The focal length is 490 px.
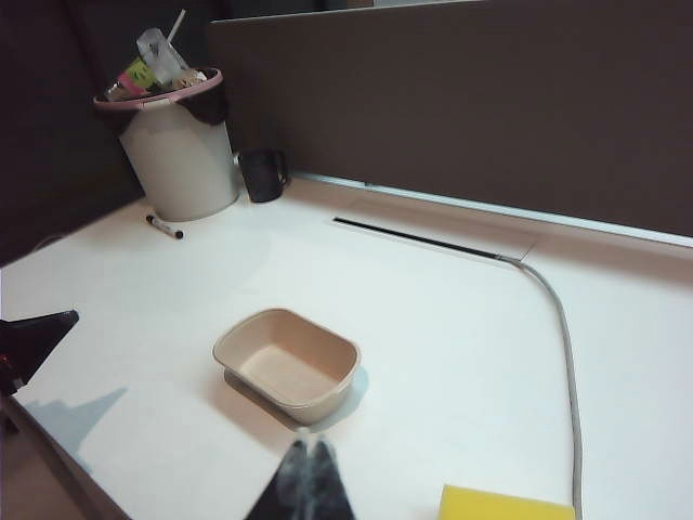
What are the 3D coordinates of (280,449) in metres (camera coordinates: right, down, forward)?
(-0.076, 0.201, 0.520)

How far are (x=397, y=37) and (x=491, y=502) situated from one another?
2.244 feet

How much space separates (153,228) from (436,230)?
2.026 ft

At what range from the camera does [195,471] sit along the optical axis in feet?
1.682

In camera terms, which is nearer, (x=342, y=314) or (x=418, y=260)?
(x=342, y=314)

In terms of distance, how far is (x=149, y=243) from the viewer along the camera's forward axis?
1009 millimetres

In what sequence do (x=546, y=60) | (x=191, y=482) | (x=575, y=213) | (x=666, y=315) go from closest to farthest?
(x=191, y=482) < (x=666, y=315) < (x=546, y=60) < (x=575, y=213)

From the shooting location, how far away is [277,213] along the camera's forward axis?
1.029 metres

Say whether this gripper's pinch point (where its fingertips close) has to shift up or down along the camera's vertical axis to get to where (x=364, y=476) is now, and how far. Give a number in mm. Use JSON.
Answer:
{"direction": "down", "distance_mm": 173}

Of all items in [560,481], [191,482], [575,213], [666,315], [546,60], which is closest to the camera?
[560,481]

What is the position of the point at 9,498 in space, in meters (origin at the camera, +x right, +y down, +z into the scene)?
(-0.934, 0.653, 1.327)

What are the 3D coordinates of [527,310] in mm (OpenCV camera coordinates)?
(228, 68, 644)

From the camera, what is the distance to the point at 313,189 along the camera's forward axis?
1.113 meters

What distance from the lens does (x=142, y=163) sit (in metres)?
1.006

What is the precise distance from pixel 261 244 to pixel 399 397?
0.470 meters

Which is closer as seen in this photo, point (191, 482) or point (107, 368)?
point (191, 482)

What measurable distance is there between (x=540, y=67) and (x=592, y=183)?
0.602 feet

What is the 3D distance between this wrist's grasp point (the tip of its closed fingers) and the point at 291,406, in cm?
43.6

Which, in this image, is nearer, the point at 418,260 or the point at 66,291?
the point at 418,260

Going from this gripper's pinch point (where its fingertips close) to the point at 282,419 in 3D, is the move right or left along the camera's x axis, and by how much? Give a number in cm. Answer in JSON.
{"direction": "left", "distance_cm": 7.0}

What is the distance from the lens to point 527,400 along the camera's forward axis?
0.523 m

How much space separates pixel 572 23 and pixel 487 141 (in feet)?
0.682

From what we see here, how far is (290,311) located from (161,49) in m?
0.677

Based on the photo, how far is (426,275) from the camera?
750 mm

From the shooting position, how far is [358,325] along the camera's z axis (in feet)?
2.212

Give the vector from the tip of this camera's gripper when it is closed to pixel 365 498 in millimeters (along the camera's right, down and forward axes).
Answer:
(21, 185, 362)

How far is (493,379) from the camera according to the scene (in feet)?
1.818
